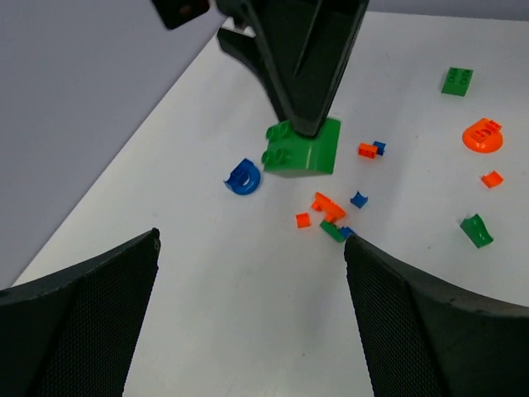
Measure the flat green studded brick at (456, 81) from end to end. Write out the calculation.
Actual span ≈ 4.1 cm
Endpoints: (454, 95), (459, 68)
Span in pixels = sqrt((459 - 454)^2 + (95 - 68)^2) = 27 px
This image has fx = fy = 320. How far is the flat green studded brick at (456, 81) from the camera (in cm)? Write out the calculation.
Depth = focal length * actual span / span in pixels = 320 * 4.1 / 27 = 48.6 cm
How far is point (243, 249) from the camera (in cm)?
41.5
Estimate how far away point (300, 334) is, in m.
0.349
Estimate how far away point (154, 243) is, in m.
0.144
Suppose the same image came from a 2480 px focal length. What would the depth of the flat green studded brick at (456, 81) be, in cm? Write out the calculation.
Depth = focal length * actual span / span in pixels = 2480 * 4.1 / 27 = 376.6 cm
